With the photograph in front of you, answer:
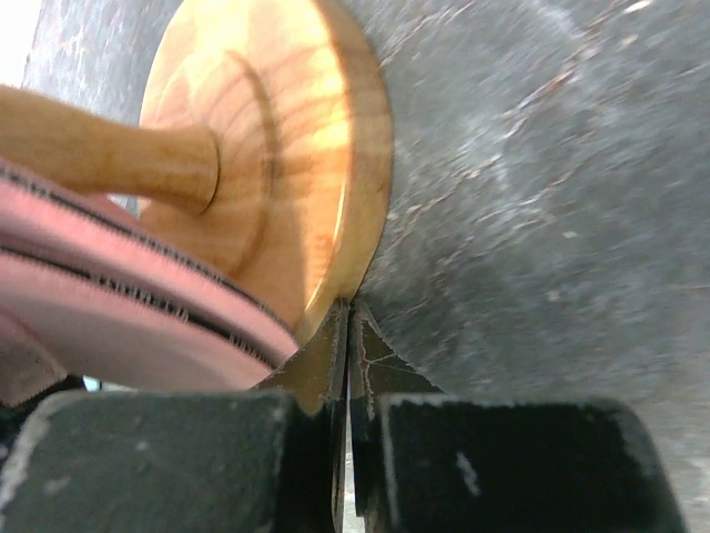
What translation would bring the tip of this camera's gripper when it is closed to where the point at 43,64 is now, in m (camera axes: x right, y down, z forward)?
(-0.292, -0.208, 0.255)

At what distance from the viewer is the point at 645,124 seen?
9.4 centimetres

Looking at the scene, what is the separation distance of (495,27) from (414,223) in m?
0.06

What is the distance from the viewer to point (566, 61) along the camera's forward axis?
0.339 feet

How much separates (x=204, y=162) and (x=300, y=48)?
0.05 m

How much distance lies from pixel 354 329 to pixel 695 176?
0.274 ft

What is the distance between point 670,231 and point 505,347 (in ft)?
0.16

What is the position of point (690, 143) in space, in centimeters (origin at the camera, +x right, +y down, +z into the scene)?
(6.9, -2.6, 8.9)

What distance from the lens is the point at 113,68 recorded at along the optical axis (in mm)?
293

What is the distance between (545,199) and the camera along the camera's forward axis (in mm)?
109

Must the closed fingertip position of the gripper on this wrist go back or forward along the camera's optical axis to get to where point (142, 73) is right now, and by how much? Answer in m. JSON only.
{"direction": "forward", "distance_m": 0.113}

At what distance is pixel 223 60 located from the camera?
162 millimetres

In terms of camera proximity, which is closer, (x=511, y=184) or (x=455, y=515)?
(x=455, y=515)

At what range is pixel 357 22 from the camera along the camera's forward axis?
0.478 feet

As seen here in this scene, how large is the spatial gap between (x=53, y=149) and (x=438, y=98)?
110 millimetres

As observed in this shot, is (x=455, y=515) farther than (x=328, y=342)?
No

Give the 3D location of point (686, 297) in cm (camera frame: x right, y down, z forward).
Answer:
(7.0, 0.6, 9.1)

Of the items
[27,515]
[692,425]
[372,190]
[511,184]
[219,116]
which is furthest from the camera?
[219,116]

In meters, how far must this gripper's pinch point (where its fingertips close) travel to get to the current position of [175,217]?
0.09

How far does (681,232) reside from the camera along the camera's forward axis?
90 mm

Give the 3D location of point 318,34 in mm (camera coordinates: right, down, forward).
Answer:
(-11, -72, 133)

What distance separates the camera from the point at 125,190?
0.472 ft

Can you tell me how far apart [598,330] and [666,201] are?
32 millimetres

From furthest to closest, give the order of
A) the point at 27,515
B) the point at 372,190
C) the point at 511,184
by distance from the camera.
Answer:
the point at 372,190
the point at 511,184
the point at 27,515

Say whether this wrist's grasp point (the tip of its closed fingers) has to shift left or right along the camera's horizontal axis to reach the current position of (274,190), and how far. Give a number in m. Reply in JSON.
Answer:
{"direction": "left", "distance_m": 0.025}

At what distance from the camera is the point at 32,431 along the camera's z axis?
0.110 ft

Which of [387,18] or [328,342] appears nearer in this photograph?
[328,342]
